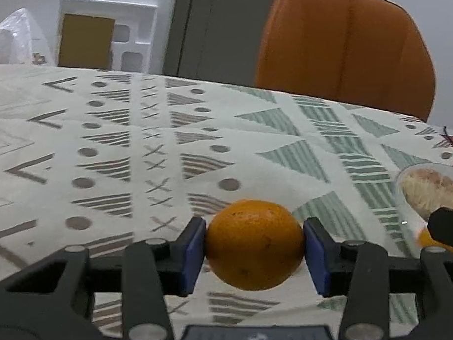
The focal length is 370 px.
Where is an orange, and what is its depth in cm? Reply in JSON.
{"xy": [254, 244], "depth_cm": 12.2}
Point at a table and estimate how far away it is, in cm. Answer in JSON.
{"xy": [13, 155], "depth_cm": 27.7}
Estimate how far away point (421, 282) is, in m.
0.088
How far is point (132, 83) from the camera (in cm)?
44.7
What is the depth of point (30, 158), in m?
0.280
